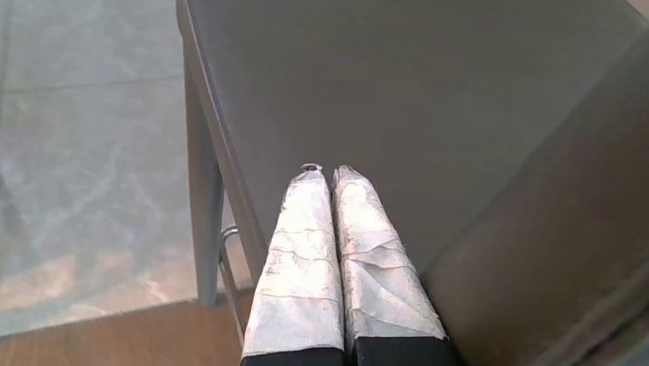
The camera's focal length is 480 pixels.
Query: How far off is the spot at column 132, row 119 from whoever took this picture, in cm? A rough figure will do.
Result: Roughly 105 centimeters
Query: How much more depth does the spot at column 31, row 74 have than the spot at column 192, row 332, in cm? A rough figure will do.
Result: Roughly 31 centimeters
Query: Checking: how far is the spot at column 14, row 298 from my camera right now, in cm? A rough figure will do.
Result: Roughly 75 centimeters
